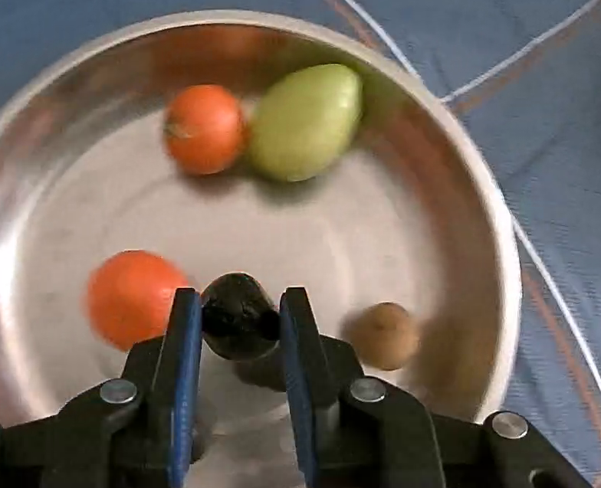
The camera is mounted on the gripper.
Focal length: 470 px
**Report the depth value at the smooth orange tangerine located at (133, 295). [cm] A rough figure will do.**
Approximately 15cm.

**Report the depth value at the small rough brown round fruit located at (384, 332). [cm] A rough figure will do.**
Approximately 17cm.

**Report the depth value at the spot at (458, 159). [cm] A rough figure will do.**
Approximately 18cm.

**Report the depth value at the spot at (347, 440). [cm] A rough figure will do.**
Approximately 8cm.

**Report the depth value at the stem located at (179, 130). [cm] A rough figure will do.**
Approximately 17cm.

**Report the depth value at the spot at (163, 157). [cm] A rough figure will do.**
Approximately 20cm.

